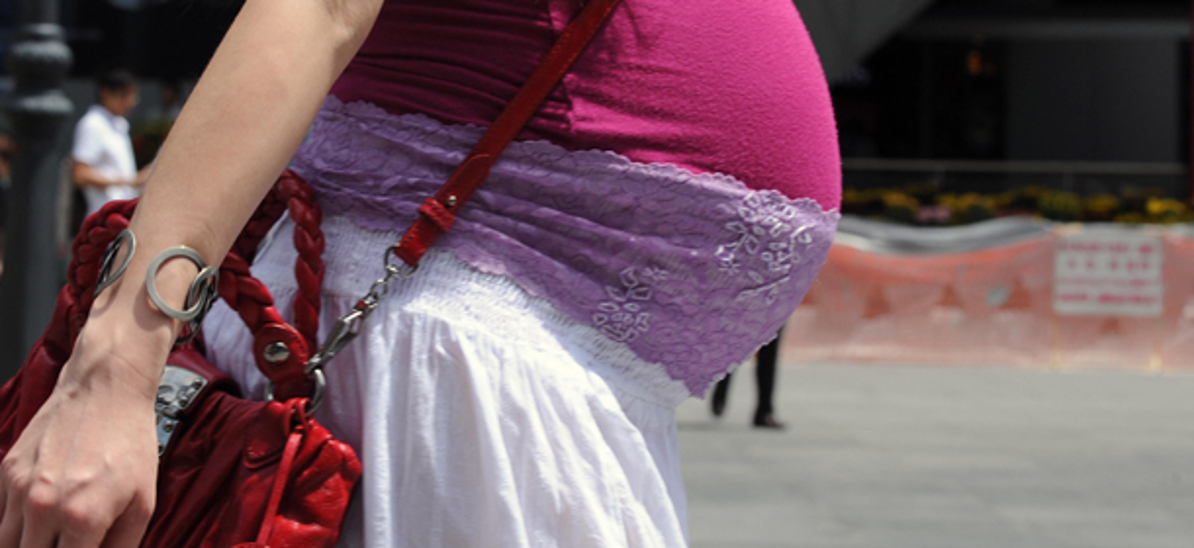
Before the grasp: does the silver bracelet at x=192, y=294 fit within a 0.08 m grip aperture?
=> yes
In the real world, how wide is the braided bag strap at x=229, y=278, in m?
=> 0.16
what depth is the purple lace top at x=592, y=231 at
Give it in m.
=> 1.32
